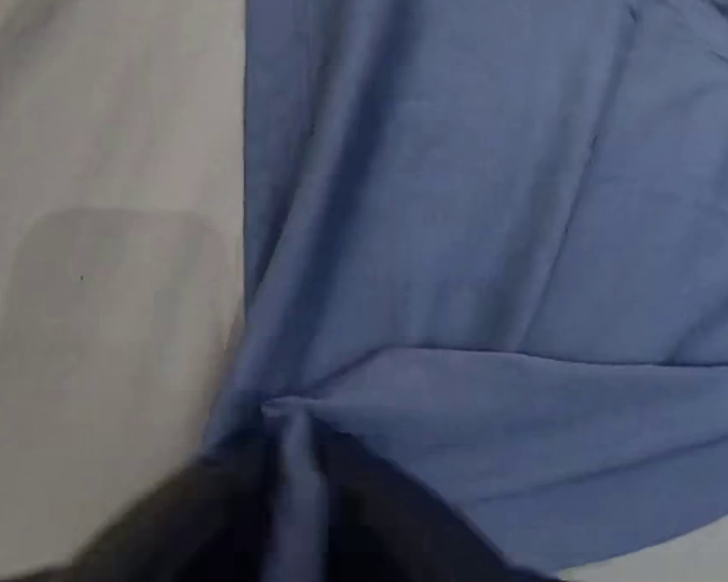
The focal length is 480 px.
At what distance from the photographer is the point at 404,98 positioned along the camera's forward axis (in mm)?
164

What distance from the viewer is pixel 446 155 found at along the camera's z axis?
0.164 m

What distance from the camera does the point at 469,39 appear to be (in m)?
0.177

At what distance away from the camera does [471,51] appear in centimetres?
17.6

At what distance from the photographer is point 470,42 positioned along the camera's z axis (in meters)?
0.177

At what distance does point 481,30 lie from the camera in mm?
179
